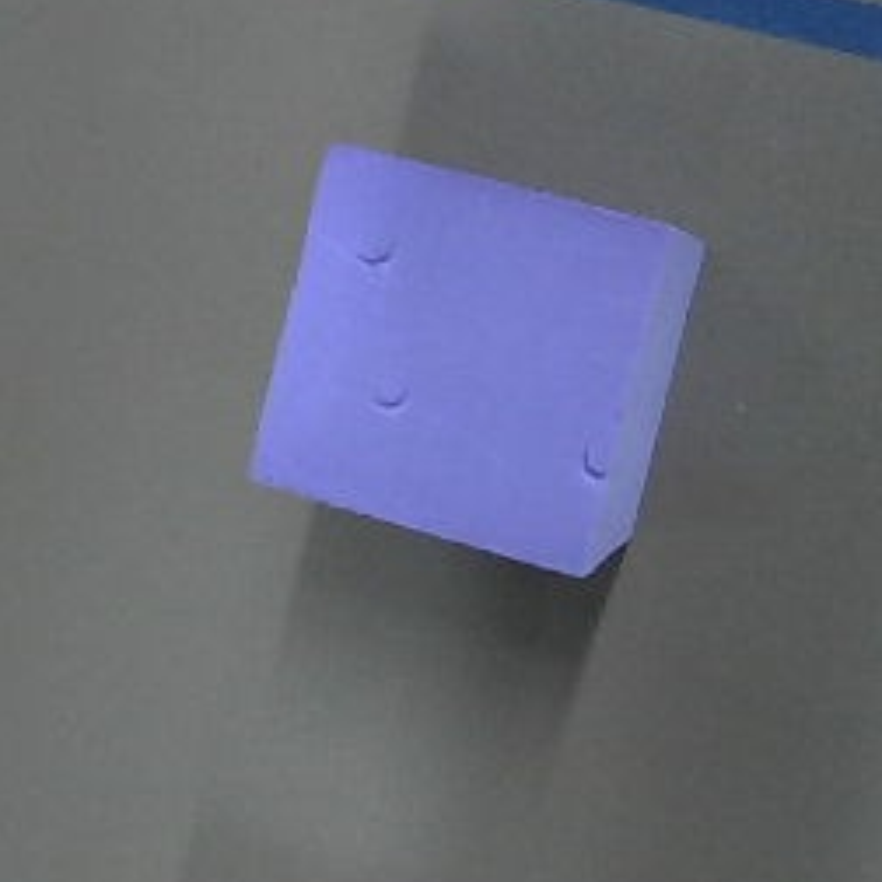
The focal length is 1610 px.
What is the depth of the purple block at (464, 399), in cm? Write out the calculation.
True size ≈ 6.0 cm
Endpoints: (430, 535), (519, 185)
Size in the image = √((519 - 430)² + (535 - 185)²) = 361 px
Distance from the camera = focal length × true size / size in the image = 1610 × 6.0 / 361 = 26.8 cm
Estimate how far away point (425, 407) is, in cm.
27.0
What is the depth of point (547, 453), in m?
0.265
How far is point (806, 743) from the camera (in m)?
0.316
